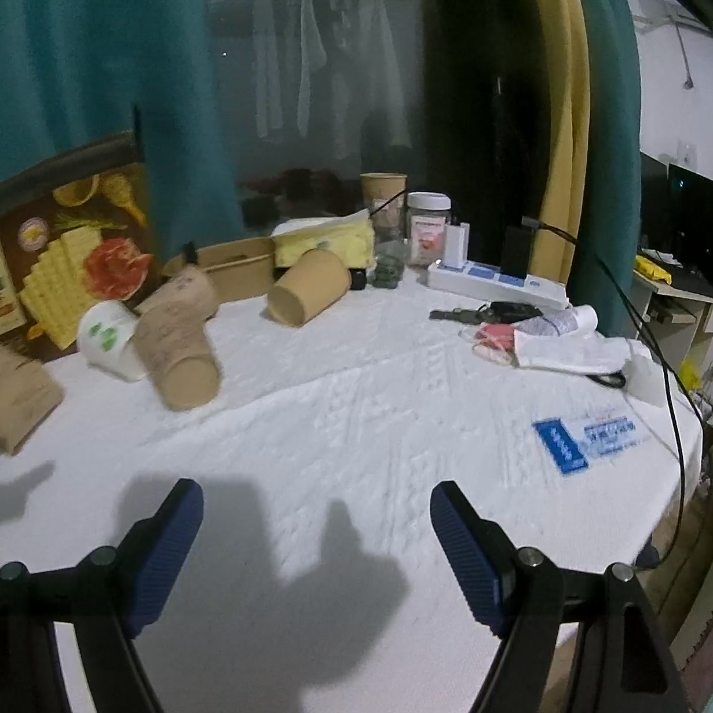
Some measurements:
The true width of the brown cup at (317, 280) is 5.9 cm.
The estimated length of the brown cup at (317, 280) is 9.8 cm.
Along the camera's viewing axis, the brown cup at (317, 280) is 37.0 cm out.
